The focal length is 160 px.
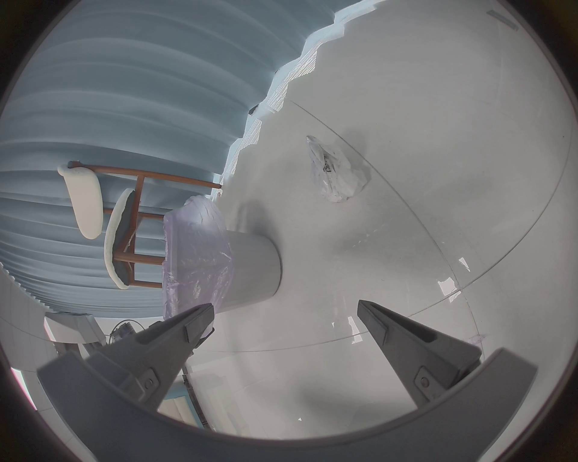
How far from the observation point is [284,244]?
37.5cm

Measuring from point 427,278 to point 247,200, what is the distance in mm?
525

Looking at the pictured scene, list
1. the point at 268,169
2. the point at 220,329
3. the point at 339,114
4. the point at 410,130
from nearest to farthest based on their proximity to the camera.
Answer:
the point at 410,130 → the point at 339,114 → the point at 268,169 → the point at 220,329

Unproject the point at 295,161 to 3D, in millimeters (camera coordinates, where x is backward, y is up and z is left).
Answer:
(-373, 177, -18)

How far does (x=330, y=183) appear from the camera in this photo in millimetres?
237

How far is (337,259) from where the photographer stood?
0.894 ft

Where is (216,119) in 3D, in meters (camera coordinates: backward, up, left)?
(-0.465, 0.411, 0.263)

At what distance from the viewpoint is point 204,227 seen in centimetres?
24.6

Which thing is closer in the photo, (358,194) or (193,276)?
(193,276)

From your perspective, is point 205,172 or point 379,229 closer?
point 379,229

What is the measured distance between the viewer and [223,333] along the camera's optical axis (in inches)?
24.46

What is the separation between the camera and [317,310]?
0.290 metres

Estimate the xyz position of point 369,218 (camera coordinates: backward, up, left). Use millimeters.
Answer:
(-237, 21, -133)

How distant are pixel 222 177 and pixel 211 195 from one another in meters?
0.139

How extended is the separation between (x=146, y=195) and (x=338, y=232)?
946mm

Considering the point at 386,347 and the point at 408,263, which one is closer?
the point at 386,347

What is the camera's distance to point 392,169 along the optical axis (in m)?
0.211

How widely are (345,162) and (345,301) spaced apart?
23.5cm

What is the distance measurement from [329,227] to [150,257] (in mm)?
548

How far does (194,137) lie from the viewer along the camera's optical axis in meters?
0.545

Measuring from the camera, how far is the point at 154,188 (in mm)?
643

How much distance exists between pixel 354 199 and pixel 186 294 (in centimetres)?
31.2

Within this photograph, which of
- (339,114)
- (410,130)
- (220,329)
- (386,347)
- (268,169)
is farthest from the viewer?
(220,329)
